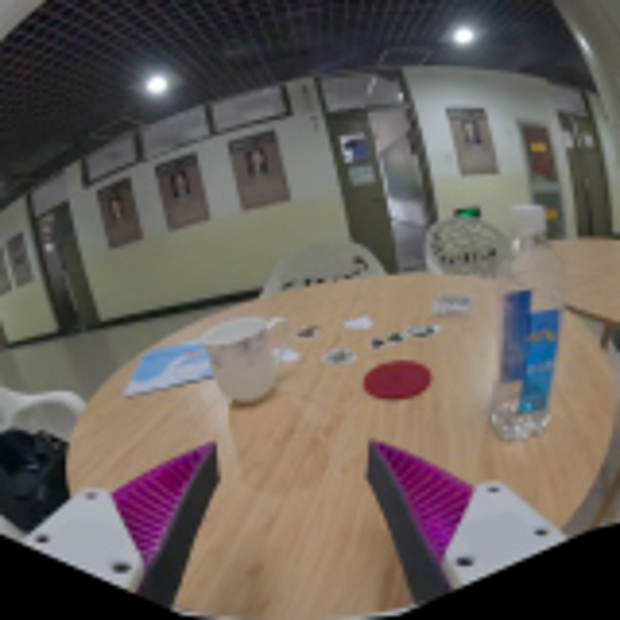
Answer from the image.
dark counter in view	No.
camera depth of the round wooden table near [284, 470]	0.31 metres.
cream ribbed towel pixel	No cream ribbed towel visible.
